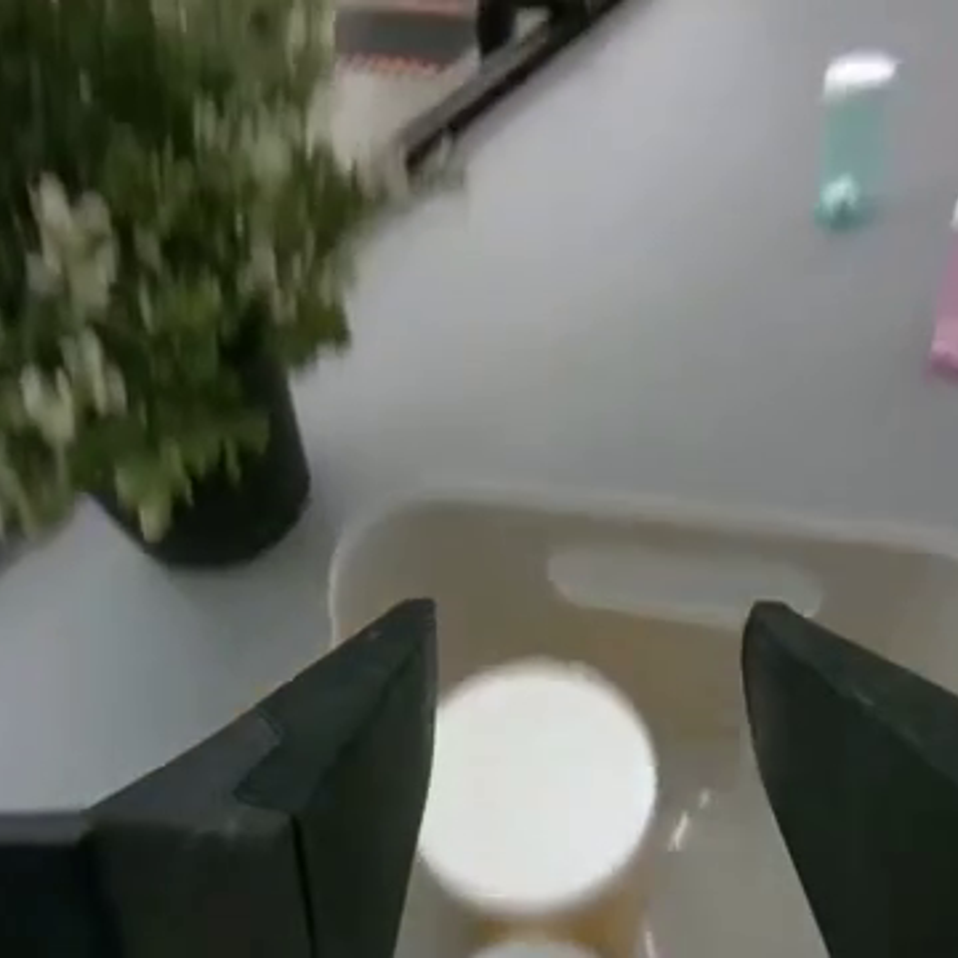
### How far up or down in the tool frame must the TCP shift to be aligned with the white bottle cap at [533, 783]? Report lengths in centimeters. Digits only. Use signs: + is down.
5.2

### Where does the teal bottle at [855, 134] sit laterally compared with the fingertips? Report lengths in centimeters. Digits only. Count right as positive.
13.4

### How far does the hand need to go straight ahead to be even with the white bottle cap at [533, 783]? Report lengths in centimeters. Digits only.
3.6

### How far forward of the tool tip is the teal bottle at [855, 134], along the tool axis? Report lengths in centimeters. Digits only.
29.6

